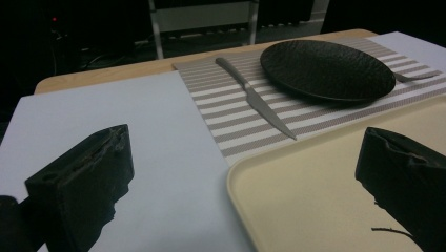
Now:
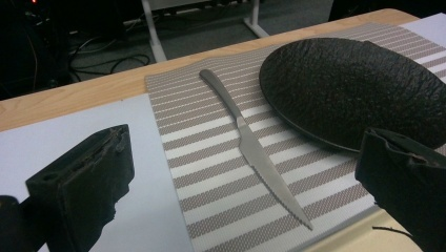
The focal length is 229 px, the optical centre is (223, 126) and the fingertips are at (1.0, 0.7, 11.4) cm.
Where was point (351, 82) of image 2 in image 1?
[326, 67]
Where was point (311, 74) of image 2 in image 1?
[297, 61]
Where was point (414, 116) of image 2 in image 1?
[368, 85]
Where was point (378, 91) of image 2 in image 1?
[344, 73]
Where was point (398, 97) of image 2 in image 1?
[358, 76]
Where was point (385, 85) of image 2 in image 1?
[349, 69]
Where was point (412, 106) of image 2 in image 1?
[367, 81]
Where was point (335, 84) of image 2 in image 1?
[314, 68]
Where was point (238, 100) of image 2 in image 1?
[245, 76]
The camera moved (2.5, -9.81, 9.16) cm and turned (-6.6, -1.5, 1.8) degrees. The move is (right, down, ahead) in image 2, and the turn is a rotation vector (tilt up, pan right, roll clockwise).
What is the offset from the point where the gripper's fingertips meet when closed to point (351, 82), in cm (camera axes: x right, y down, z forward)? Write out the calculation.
Match in image 1: (326, 67)
Lens distortion: small
With the camera's turn undone = (326, 67) rotated by (6.6, 1.5, -1.8) degrees = (335, 33)
Shift in y = 33 − 82 = -49 px
Pixels from centre = 33 − 126 = -93 px
Depth = (focal length × move down − pixels from centre × move ahead) / shift = (229 × (-9.81) − (-93) × 9.16) / (-49) = (-2246.49 − (-851.88)) / (-49) = -1394.61 / (-49) = 28.5 cm
Right of the camera ≈ 16.1 cm
Down from the camera ≈ -5.6 cm
From the fingertips = (right, down, depth) − fingertips = (16.1, -5.6, 28.5) − (1.0, 0.7, 11.4) = (15.1, -6.3, 17.1) cm
Is that point where the fingertips would close? no
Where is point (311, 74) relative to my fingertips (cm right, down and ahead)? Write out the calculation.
Match in image 1: (297, 61)
Lens distortion: small
With the camera's turn undone = (297, 61) rotated by (6.6, 1.5, -1.8) degrees = (304, 28)
Shift in y = 28 − 74 = -46 px
Pixels from centre = 28 − 126 = -98 px
Depth = (focal length × move down − pixels from centre × move ahead) / shift = (229 × (-9.81) − (-98) × 9.16) / (-46) = (-2246.49 − (-897.68)) / (-46) = -1348.81 / (-46) = 29.3 cm
Right of the camera ≈ 11.4 cm
Down from the camera ≈ -6.8 cm
From the fingertips = (right, down, depth) − fingertips = (11.4, -6.8, 29.3) − (1.0, 0.7, 11.4) = (10.4, -7.5, 17.9) cm
Is that point where the fingertips would close? no
